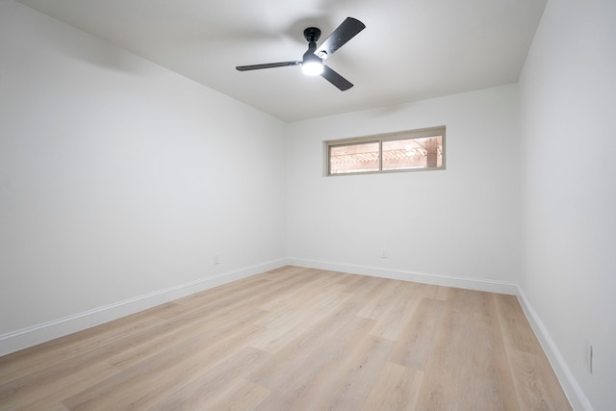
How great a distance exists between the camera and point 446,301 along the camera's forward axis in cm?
279

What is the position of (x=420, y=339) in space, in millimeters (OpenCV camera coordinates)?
(842, 1005, 2000)

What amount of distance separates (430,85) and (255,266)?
3274 millimetres

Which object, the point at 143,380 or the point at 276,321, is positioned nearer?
the point at 143,380

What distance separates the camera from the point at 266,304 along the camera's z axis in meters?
2.70

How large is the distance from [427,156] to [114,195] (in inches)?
142

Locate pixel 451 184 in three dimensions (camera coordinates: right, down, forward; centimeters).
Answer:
(181, -27, 335)

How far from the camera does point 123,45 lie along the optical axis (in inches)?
93.5

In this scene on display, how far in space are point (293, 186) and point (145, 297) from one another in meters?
2.68

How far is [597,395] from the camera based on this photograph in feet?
3.57

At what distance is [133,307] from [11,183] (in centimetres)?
135

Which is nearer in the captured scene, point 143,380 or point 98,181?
point 143,380

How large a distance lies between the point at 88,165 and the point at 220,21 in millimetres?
1585

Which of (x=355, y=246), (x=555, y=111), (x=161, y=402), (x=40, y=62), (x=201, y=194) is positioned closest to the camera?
(x=161, y=402)

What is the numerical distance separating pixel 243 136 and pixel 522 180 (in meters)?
3.38

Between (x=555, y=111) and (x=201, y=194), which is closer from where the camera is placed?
(x=555, y=111)

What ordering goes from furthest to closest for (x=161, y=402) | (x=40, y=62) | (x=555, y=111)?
(x=40, y=62)
(x=555, y=111)
(x=161, y=402)

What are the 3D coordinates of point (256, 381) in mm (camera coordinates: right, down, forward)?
(-291, 995, 1504)

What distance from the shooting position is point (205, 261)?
3.20 meters

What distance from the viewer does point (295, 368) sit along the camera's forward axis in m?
1.63

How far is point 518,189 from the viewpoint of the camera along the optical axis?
299cm

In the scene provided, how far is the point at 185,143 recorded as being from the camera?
298 cm

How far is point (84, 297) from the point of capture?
216 cm
